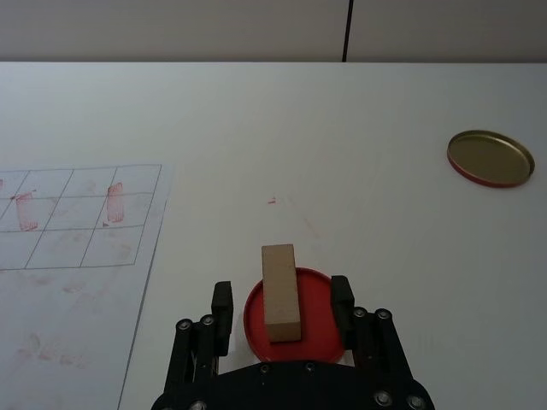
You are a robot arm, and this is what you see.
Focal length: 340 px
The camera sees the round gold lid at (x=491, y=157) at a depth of 28.8 centimeters.
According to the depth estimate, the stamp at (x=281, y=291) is 17.6 centimeters from the camera.
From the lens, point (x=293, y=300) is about 17.6 centimeters away.
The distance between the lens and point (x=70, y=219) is 27.1 centimeters.
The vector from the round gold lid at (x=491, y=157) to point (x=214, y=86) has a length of 27.8 centimeters.
